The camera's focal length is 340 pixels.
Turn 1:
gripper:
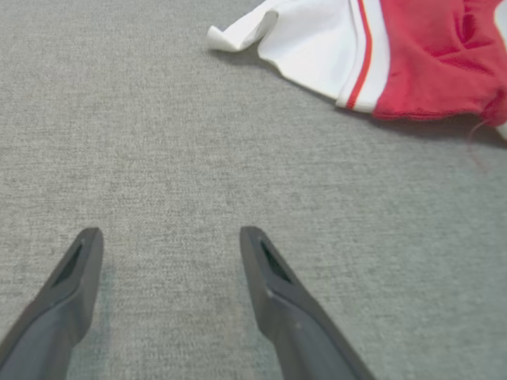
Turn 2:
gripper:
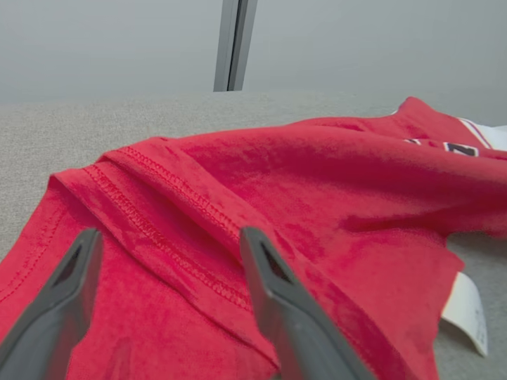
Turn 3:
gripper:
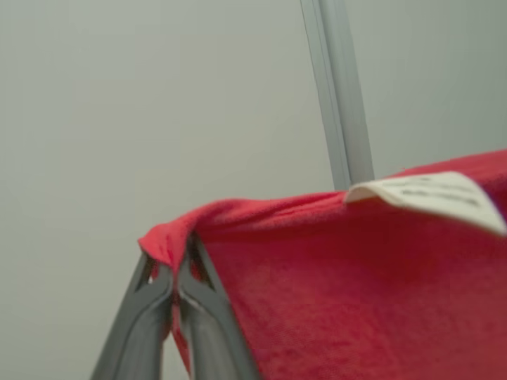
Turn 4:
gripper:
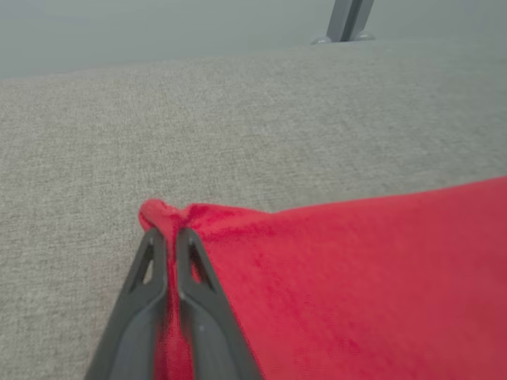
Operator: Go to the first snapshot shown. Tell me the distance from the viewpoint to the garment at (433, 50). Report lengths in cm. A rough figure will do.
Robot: Approx. 18 centimetres.
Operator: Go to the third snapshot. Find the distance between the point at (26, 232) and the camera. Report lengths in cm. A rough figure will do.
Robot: Approx. 42 centimetres.
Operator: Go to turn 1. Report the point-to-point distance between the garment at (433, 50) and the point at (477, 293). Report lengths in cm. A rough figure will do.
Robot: Approx. 11 centimetres.
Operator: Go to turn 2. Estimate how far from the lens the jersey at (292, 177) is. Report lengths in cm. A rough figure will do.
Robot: Approx. 19 centimetres.
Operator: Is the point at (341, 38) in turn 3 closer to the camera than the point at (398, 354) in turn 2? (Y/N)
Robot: N.
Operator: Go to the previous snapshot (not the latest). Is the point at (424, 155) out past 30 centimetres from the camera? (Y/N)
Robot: Y.
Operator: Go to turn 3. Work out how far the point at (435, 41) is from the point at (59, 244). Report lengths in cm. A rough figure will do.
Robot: Approx. 63 centimetres.
